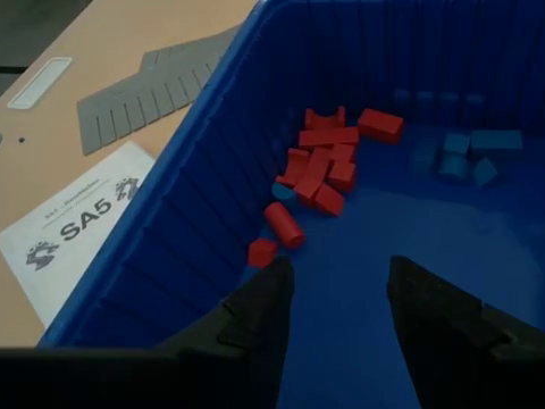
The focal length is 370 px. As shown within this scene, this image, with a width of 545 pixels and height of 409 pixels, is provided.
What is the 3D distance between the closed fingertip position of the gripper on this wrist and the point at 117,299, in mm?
251

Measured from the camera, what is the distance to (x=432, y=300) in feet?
0.243

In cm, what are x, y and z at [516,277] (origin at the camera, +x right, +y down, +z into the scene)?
(27.1, 8.2, 38.1)

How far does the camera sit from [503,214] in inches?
16.52

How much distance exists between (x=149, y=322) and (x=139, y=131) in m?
0.488

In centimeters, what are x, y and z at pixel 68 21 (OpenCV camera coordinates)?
(-156.8, -142.2, 300.3)

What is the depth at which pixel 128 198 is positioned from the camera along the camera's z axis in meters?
0.618

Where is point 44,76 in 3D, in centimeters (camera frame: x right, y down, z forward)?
(-56.4, -31.9, 97.3)

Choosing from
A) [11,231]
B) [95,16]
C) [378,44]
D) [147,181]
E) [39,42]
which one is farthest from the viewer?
[39,42]

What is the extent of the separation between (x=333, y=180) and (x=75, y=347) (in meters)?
0.346

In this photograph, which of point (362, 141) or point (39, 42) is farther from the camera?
point (39, 42)

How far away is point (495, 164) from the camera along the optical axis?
45.3cm

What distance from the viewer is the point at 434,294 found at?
0.248 feet

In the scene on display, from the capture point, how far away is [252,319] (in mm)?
67

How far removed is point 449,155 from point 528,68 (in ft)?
0.428

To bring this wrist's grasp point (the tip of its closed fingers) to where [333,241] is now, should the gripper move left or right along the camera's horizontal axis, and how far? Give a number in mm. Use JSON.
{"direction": "right", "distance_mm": 59}

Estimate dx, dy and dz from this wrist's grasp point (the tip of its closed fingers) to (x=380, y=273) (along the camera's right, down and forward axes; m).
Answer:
(0.111, 0.063, 0.325)

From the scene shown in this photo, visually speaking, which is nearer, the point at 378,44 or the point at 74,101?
the point at 378,44

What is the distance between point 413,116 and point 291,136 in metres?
0.180

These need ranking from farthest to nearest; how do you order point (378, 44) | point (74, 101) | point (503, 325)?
point (74, 101) → point (378, 44) → point (503, 325)

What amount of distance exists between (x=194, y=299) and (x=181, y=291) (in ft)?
0.095

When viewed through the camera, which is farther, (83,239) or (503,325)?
(83,239)

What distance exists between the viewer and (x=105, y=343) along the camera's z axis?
300 mm

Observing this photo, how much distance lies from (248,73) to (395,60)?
0.187 metres

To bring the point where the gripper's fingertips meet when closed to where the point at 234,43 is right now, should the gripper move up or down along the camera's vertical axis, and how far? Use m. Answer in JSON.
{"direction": "up", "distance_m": 0.201}

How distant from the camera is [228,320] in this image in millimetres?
68

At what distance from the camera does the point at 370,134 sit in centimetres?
52.8
